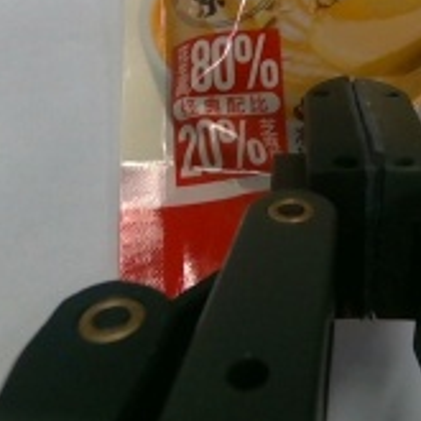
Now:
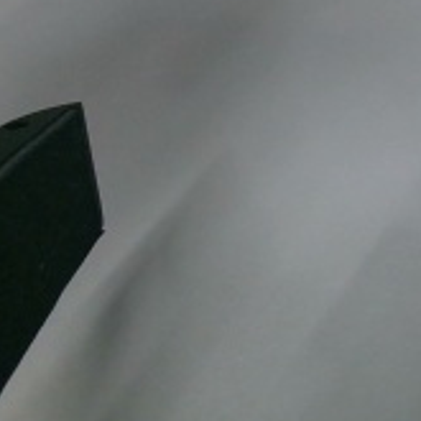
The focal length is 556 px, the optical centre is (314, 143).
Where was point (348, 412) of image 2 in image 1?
out of view
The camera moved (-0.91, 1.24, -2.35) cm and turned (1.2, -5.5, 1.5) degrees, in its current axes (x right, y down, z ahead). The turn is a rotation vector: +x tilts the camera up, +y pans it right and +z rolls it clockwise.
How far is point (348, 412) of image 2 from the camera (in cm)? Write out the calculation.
Match in image 1: out of view, so can't triangulate
Estimated depth ≈ 10.5 cm
